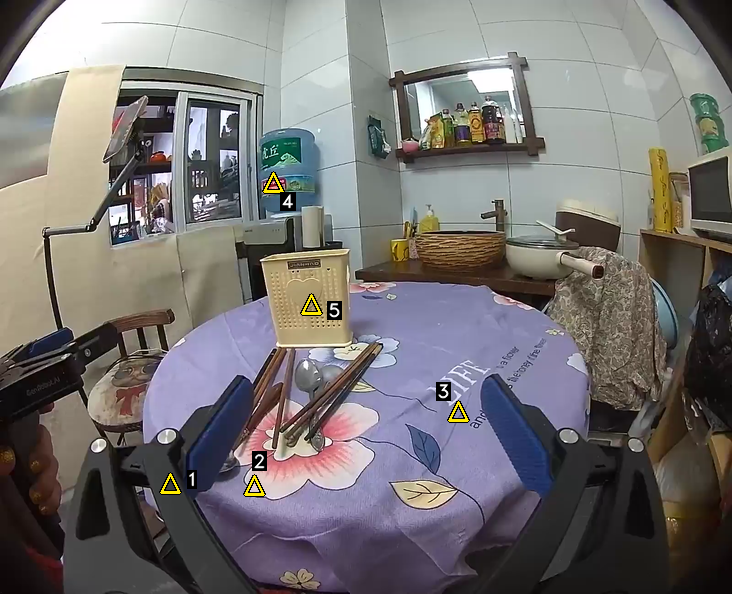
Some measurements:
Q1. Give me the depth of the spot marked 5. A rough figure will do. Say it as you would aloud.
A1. four hundred fifty millimetres

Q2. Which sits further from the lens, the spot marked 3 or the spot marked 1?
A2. the spot marked 3

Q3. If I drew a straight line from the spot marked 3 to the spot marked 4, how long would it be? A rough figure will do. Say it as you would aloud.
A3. one thousand one hundred forty-eight millimetres

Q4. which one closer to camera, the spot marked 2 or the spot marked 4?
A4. the spot marked 2

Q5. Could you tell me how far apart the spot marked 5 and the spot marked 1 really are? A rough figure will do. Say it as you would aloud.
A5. four hundred ten millimetres

